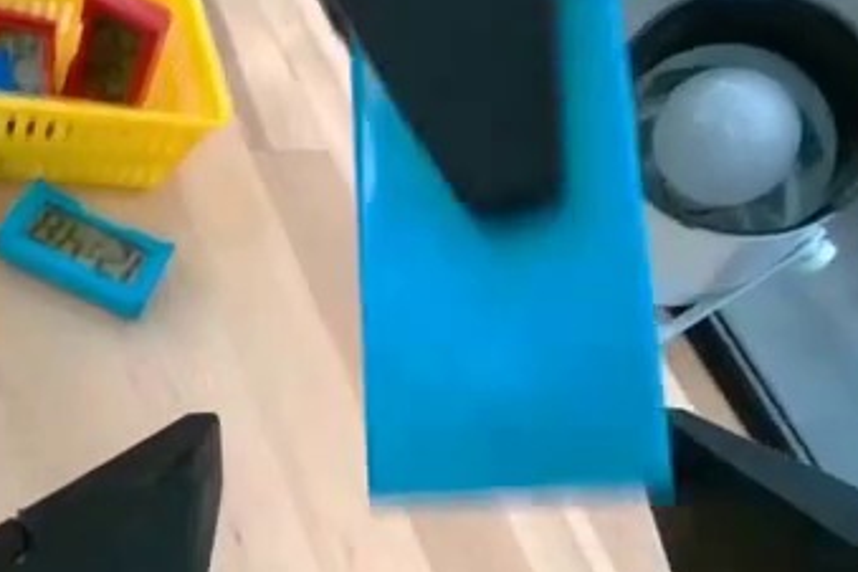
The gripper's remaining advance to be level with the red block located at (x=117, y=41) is 27.3 cm.
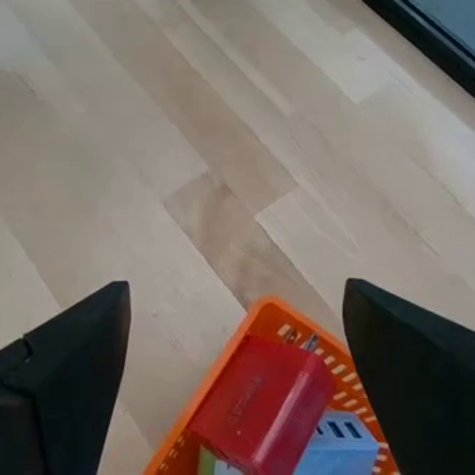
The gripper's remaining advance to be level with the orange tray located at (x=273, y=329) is 11.1 cm.
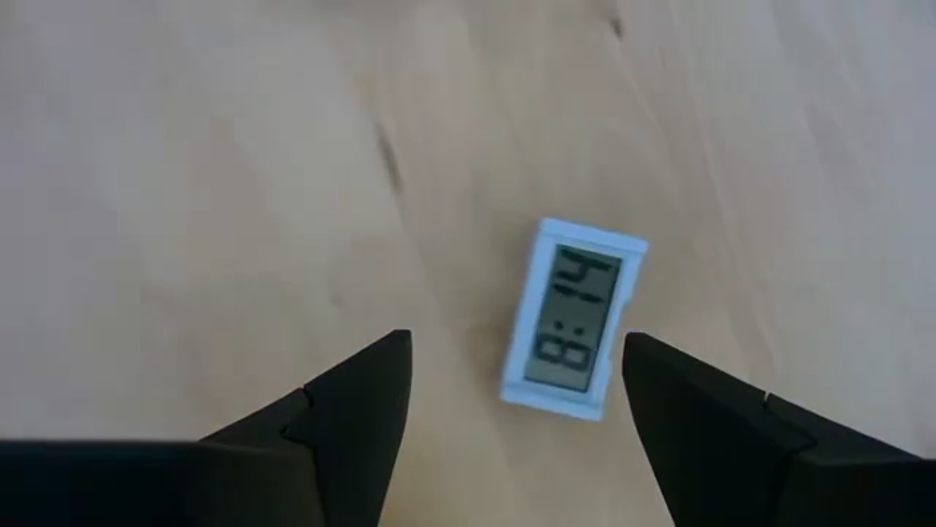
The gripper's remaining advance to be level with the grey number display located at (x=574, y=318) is 5.3 cm.
